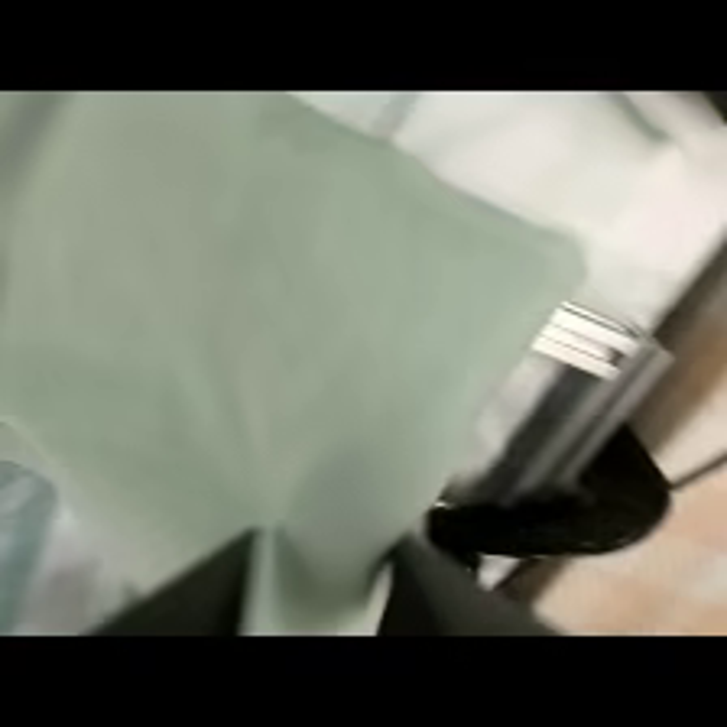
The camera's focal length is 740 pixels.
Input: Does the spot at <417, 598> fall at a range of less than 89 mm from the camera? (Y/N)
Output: N
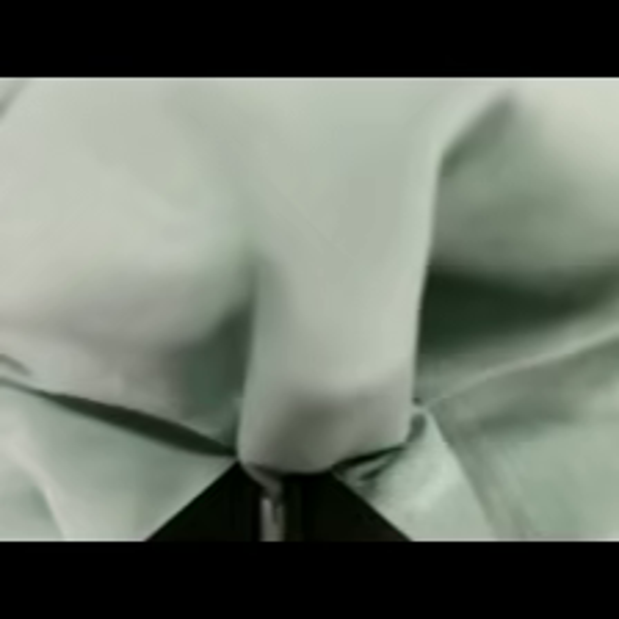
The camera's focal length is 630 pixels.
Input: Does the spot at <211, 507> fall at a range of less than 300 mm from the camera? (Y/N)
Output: Y
